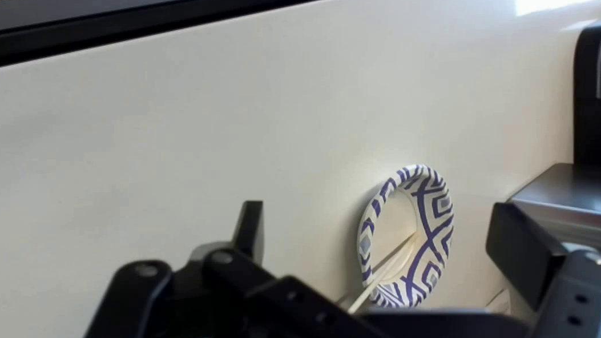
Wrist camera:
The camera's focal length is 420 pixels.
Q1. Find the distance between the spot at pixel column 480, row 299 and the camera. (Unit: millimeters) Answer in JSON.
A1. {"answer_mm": 599}

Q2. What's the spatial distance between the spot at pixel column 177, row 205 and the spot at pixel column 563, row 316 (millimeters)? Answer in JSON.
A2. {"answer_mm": 244}

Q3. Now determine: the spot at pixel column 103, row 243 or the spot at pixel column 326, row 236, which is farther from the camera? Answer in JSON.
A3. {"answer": "spot at pixel column 326, row 236"}

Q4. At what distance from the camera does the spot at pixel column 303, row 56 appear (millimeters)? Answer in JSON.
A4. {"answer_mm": 344}

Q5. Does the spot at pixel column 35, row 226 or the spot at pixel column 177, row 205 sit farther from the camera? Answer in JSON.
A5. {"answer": "spot at pixel column 177, row 205"}

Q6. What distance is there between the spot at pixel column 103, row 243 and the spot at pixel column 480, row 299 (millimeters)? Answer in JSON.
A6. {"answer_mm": 529}

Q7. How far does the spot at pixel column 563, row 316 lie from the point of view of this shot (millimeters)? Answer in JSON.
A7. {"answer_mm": 84}

